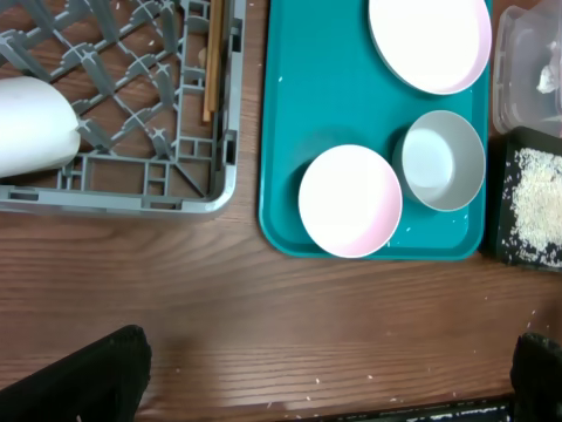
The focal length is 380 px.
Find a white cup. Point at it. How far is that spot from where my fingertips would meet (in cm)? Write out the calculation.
Where the fingertips would meet: at (328, 346), depth ~ 9.5 cm
White cup: at (9, 130), depth ~ 26.2 cm
Forward = object depth - fingertip depth = 26.2 - 9.5 = 16.7 cm
Right of the fingertips ~ -22.3 cm
Down from the fingertips ~ -9.0 cm
Distance = sqrt(forward**2 + right**2 + down**2) = sqrt(16.7**2 + (-22.3)**2 + (-9.0)**2) = 29.3 cm
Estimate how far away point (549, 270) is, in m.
0.55
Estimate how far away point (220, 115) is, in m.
0.37
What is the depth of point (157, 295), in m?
0.38
